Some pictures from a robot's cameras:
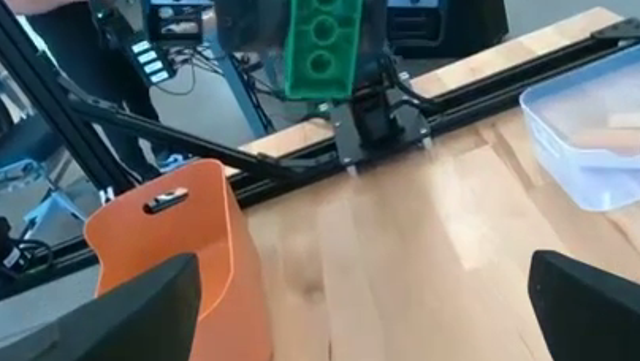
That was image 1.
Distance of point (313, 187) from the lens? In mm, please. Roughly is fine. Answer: 699 mm.
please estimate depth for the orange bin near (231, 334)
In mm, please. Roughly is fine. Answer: 425 mm.
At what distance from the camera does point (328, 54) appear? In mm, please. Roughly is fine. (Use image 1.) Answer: 234 mm.
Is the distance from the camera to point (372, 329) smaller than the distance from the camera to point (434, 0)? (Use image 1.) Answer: No.
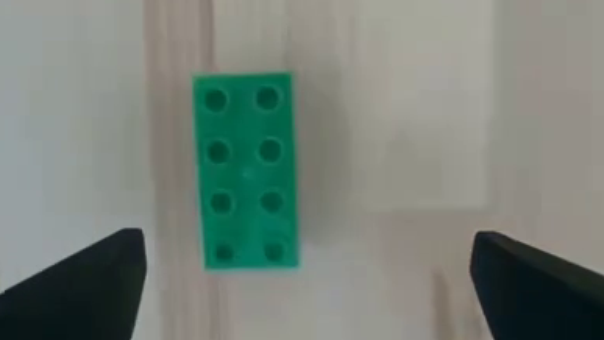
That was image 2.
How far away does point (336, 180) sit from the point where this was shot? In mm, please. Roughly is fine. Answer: 181 mm.
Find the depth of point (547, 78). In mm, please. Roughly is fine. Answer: 176 mm.
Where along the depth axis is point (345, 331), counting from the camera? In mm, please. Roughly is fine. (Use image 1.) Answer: 484 mm.
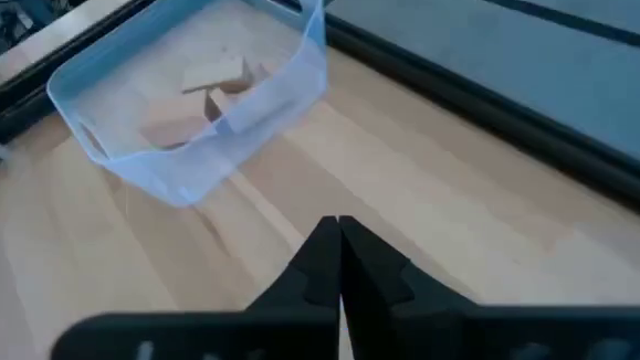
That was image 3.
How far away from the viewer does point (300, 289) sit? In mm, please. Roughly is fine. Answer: 63 mm.
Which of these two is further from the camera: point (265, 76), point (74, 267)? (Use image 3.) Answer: Point (265, 76).
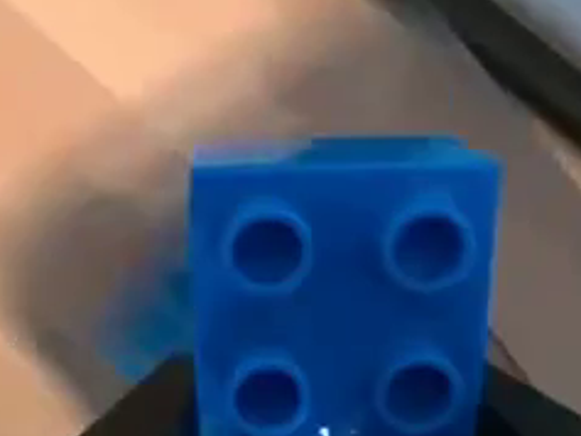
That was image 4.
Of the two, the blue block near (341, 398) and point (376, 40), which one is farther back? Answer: Point (376, 40).
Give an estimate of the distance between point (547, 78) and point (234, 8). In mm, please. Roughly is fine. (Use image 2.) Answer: 109 mm.
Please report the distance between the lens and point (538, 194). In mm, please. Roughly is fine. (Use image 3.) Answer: 224 mm.
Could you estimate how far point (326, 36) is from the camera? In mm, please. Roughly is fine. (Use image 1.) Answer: 232 mm.
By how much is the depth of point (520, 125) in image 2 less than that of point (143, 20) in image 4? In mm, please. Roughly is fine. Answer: 138 mm.
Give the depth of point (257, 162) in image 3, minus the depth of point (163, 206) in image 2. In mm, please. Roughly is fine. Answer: 97 mm.
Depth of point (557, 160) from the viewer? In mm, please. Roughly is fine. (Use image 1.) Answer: 513 mm.
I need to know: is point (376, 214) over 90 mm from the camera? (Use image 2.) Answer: Yes.
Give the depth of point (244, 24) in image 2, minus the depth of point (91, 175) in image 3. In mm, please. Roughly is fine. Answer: -134 mm.
